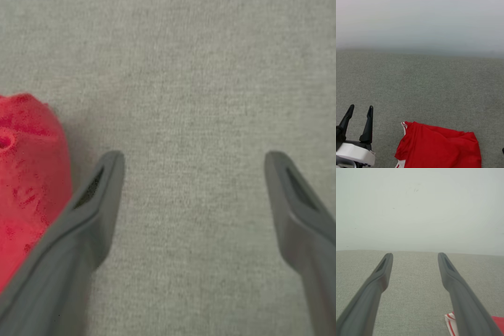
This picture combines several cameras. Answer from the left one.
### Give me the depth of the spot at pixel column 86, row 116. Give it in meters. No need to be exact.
0.21 m, roughly.

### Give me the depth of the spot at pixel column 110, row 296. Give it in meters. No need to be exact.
0.18 m, roughly.

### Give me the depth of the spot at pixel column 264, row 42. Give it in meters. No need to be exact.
0.19 m, roughly.

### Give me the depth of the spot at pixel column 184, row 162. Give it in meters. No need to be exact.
0.19 m, roughly.

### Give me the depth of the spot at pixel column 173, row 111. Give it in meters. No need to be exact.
0.20 m, roughly.

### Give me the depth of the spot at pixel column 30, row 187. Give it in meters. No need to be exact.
0.17 m, roughly.

